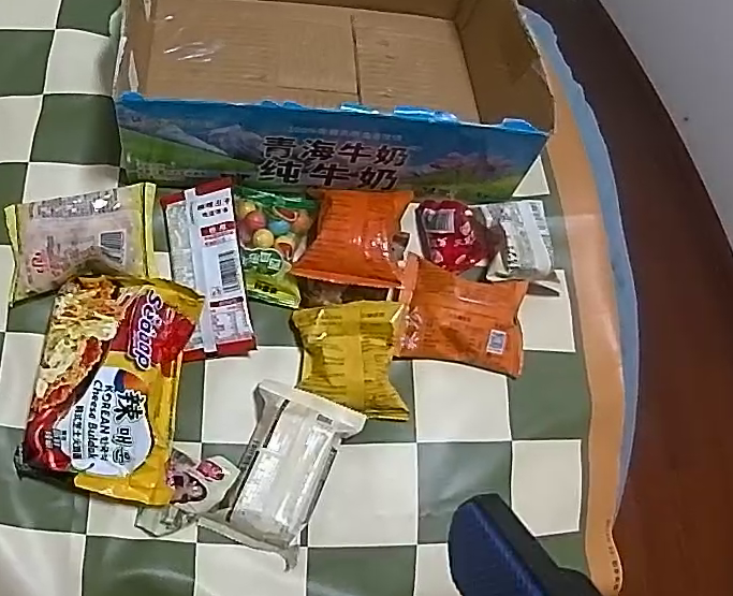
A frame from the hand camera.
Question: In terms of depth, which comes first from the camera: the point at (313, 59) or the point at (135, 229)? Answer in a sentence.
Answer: Of the two, the point at (313, 59) and the point at (135, 229), the one nearest the camera is the point at (135, 229).

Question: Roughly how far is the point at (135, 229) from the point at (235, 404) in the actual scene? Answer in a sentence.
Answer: The distance from the point at (135, 229) to the point at (235, 404) is 0.130m.

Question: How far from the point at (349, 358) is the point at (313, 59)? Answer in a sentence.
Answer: The 3D distance between the point at (313, 59) and the point at (349, 358) comes to 0.269m.

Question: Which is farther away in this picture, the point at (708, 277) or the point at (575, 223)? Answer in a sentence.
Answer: In this photo, of the point at (708, 277) and the point at (575, 223), the more distant one is the point at (708, 277).

